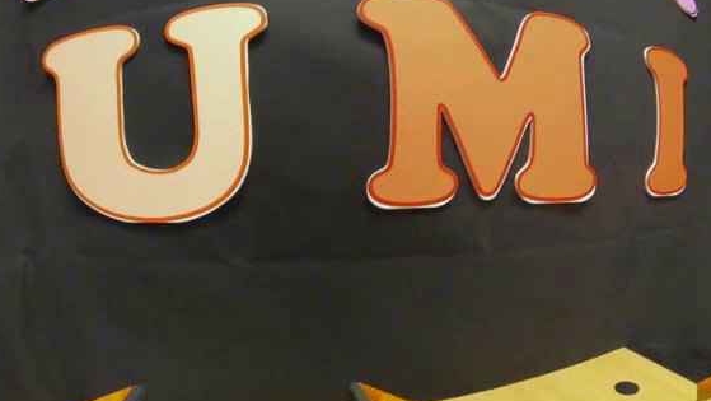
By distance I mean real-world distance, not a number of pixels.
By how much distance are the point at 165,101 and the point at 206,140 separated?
84mm

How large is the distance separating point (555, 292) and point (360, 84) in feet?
1.594

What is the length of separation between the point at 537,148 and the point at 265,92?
380mm

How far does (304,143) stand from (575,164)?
404 mm

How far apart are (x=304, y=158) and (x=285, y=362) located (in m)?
0.330

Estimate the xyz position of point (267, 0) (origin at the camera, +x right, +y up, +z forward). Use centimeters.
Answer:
(-9.8, 30.2, 47.1)

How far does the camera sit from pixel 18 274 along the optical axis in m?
0.447

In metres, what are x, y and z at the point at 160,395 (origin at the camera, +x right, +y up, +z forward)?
(-0.287, -0.348, 0.512)

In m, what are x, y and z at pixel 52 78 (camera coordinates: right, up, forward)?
(-0.421, 0.217, 0.446)

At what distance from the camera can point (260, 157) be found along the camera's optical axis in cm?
49.2

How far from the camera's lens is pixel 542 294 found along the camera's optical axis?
0.614 meters

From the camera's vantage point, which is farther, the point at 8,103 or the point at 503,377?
the point at 503,377

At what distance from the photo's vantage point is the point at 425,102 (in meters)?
0.505

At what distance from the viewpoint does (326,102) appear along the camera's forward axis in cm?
49.6

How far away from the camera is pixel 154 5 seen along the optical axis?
1.490 ft

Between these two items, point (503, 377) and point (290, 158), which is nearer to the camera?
point (290, 158)

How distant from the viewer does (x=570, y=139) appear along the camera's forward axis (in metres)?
0.544

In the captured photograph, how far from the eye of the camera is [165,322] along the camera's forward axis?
49.9 centimetres

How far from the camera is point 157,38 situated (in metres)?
0.460

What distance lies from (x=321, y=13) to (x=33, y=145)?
18.15 inches

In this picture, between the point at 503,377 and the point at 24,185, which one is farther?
the point at 503,377
